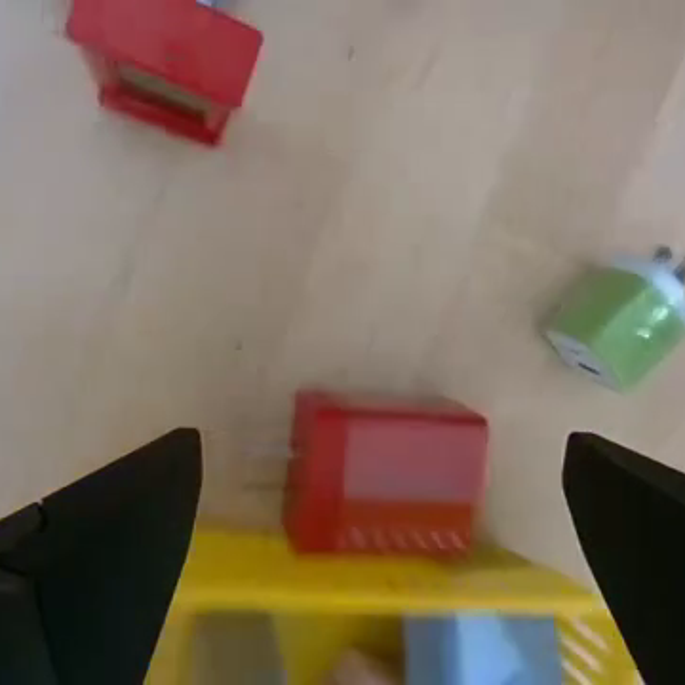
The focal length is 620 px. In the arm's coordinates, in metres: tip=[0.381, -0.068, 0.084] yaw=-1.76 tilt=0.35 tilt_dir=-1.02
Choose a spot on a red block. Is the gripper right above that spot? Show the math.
Red block: at (385, 476)
Spot straight below the gripper: (283, 378)
Gap right in the picture ≈ 0.022 m
Gap up in the picture ≈ -0.024 m
Picture right, in the arm's axes = (cos(yaw), sin(yaw)) = (cos(-1.76), sin(-1.76)) = (-0.188, -0.982)
Picture up, in the arm's axes = (-sin(yaw), cos(yaw)) = (0.982, -0.188)
Move = gap right · picture right + gap up · picture up = 0.022 · (-0.188, -0.982) + (-0.024) · (0.982, -0.188) = (-0.028, -0.017) m
Target = tip + move = (0.381, -0.068) + (-0.028, -0.017) = (0.353, -0.085) m
Length of the move = √((-0.028)² + (-0.017)²) = 0.033 m
Lined up (within 0.02 m)? 0.033 ≥ 0.02, so no
